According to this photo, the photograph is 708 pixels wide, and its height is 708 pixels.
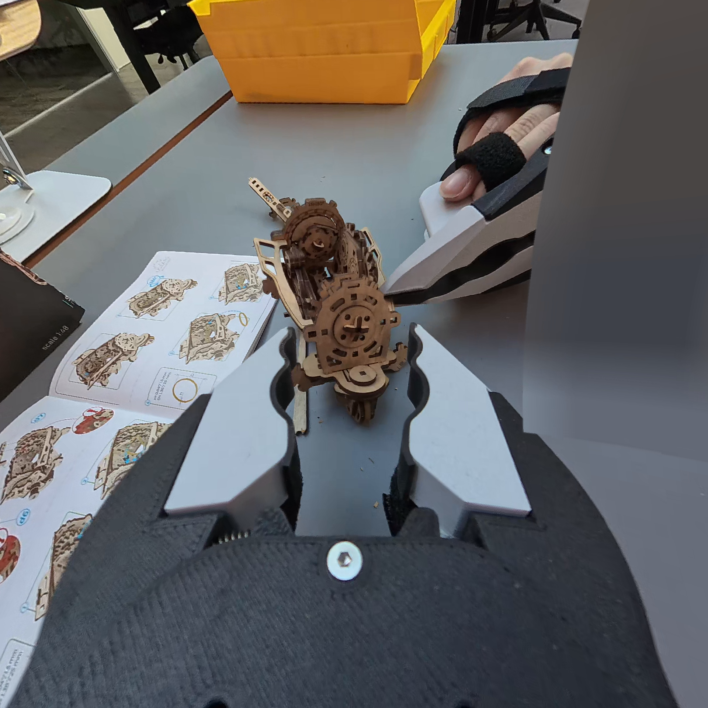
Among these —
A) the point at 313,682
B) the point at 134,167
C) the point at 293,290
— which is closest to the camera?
the point at 313,682

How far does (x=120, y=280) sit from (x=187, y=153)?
225 mm

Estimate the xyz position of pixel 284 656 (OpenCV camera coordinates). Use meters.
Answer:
(-0.009, 0.041, 0.041)

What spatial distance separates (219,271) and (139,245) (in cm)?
10.8

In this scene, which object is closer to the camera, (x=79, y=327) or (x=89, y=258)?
(x=79, y=327)

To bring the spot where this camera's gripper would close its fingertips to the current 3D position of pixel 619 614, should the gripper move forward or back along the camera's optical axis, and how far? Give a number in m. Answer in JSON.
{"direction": "back", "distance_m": 0.106}

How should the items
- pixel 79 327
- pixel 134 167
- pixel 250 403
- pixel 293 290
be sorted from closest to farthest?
pixel 250 403 < pixel 293 290 < pixel 79 327 < pixel 134 167

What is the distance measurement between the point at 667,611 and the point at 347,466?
0.147 meters

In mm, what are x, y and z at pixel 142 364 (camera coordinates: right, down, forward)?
(-150, 7, 210)

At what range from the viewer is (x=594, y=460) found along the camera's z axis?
154 millimetres

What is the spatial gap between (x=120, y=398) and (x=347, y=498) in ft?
0.557

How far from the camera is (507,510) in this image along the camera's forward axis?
6.1 centimetres

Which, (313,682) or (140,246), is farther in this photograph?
(140,246)

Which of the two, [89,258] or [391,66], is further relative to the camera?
[391,66]

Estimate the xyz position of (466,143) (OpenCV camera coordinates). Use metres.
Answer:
(0.072, -0.135, 0.190)

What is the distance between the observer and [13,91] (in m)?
3.327

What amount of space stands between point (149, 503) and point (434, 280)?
6.01 inches

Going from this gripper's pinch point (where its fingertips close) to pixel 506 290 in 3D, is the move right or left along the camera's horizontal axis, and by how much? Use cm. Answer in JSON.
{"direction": "right", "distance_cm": 11.2}

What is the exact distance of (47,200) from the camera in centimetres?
35.7

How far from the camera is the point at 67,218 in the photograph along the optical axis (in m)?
0.332

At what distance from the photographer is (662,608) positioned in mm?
123

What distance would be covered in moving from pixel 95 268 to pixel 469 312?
1.123 feet

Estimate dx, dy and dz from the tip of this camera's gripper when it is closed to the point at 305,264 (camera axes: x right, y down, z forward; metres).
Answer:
(-0.030, -0.042, 0.034)

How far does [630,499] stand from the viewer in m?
0.143

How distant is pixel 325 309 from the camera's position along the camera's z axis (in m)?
0.143

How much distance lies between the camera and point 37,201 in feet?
1.176

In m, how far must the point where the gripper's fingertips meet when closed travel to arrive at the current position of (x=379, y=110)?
0.383
